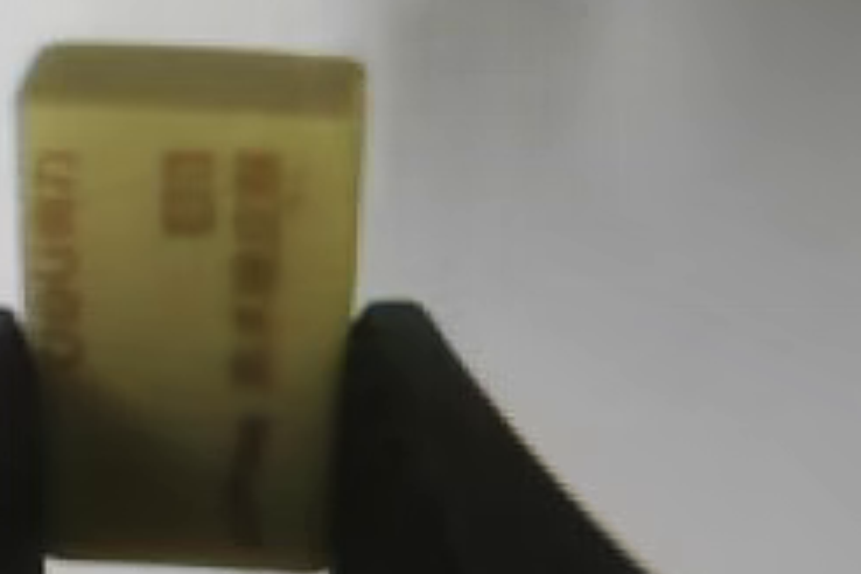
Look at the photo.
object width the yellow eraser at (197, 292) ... 2.1 centimeters
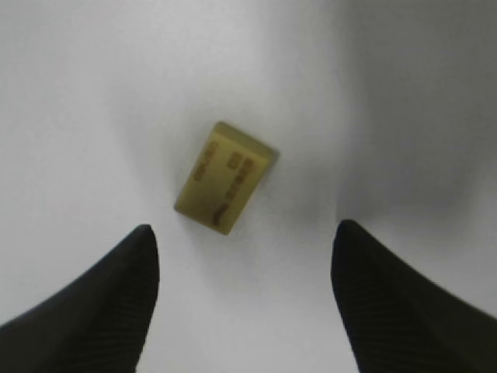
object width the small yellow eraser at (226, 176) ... 2.0 centimeters
